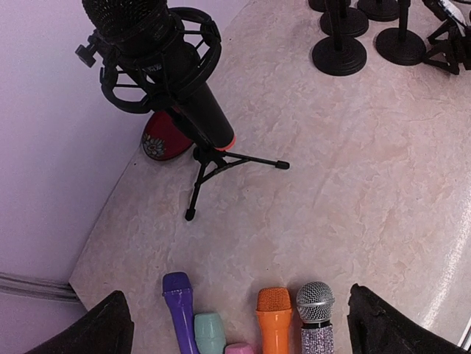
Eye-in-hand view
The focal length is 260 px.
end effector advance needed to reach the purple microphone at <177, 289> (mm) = 183
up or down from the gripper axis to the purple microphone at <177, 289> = down
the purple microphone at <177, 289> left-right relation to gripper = left
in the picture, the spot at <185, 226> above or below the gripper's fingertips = above
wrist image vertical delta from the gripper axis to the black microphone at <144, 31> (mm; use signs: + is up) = +107
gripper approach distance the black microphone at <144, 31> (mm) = 95
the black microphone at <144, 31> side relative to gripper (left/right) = left
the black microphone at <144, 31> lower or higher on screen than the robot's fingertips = higher
